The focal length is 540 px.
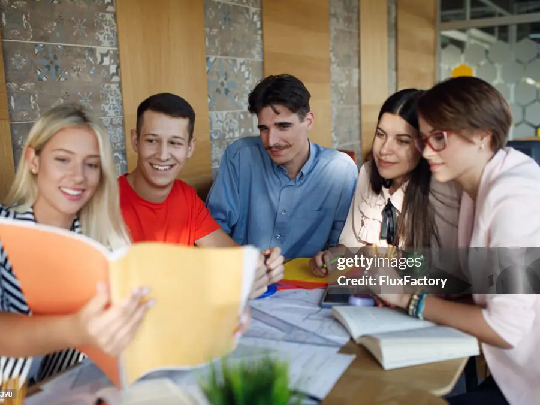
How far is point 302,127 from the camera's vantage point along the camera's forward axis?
274 centimetres

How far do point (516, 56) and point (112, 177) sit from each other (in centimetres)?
653

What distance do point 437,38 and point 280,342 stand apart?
703 centimetres

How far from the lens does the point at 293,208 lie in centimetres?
281

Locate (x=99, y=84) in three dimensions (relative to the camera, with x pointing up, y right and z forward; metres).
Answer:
(0.62, -0.90, 2.82)

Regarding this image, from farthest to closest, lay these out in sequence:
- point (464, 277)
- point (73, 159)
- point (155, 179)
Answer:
point (155, 179), point (464, 277), point (73, 159)

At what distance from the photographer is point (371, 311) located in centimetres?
149

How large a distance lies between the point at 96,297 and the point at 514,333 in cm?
101

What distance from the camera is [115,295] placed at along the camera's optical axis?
969mm

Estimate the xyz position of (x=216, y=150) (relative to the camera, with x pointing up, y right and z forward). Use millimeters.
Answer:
(358, -369, 3724)

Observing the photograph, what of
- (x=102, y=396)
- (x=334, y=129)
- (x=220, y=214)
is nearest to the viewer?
(x=102, y=396)

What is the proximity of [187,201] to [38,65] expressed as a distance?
984 millimetres

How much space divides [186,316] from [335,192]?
1.84 meters

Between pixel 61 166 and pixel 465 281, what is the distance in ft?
4.25

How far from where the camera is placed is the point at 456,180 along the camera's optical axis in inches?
66.4

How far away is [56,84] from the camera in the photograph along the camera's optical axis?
2.58m

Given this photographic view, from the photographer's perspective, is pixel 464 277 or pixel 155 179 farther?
pixel 155 179

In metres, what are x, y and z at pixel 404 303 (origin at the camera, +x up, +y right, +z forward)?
(-0.27, 0.37, 1.46)

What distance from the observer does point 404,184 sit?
2023mm

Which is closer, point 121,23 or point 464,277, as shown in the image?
point 464,277

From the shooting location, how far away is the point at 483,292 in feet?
4.76

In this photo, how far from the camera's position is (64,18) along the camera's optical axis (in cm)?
262

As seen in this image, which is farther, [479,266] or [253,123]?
[253,123]
